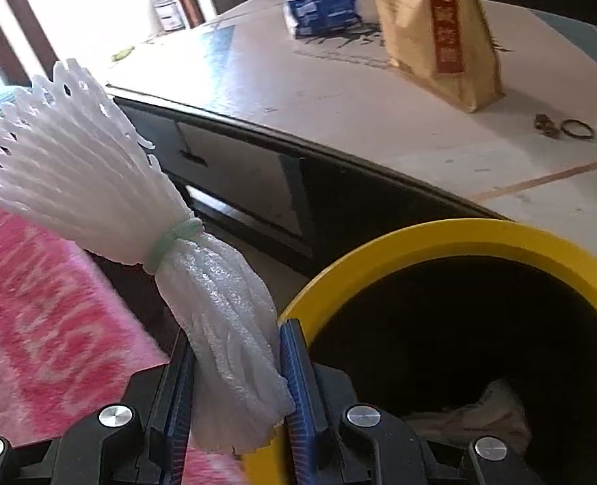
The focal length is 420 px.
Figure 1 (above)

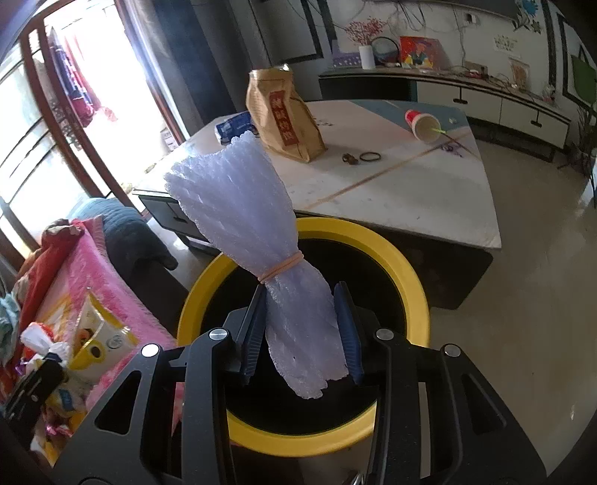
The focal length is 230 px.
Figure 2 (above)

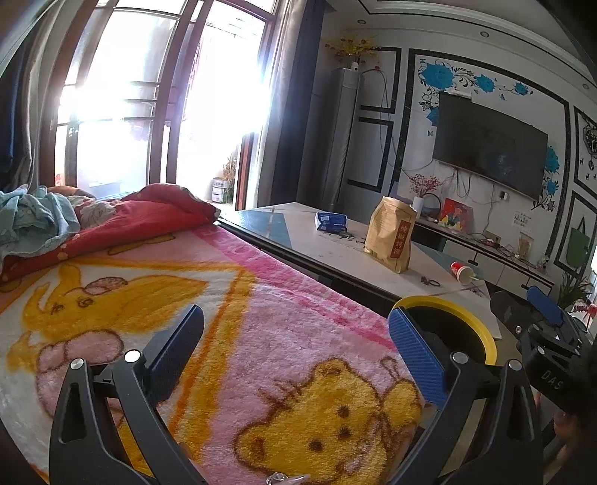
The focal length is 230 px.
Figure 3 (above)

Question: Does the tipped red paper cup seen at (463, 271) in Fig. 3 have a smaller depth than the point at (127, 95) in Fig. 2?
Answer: Yes

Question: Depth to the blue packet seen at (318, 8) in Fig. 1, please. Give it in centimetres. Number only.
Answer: 80.6

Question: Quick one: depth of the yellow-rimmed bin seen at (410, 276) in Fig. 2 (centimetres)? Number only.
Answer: 20.4

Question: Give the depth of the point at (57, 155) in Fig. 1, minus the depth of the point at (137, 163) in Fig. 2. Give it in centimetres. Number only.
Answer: -202.4

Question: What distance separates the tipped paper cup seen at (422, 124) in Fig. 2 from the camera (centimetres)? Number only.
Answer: 47.2

